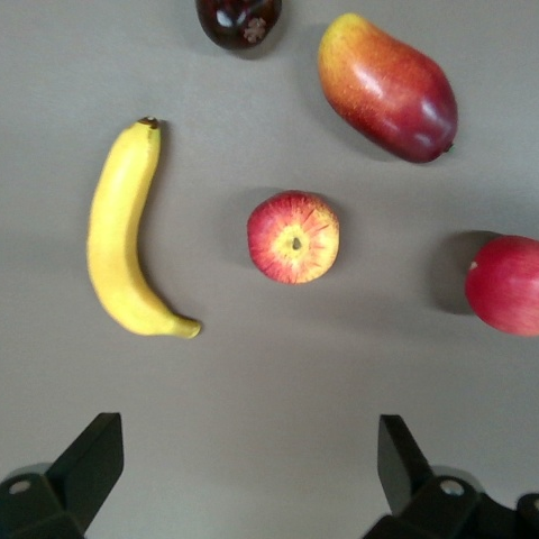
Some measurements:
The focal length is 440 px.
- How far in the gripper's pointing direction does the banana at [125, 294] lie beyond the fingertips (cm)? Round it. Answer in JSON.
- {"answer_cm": 21}
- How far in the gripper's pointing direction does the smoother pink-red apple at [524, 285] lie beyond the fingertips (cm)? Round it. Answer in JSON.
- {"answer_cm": 15}
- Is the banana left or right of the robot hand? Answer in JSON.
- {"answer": "left"}
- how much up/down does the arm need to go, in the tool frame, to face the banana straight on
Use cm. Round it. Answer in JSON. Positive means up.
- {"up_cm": 3}
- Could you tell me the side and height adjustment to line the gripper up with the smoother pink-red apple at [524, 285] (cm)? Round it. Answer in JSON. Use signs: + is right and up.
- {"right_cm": 19, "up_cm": 4}
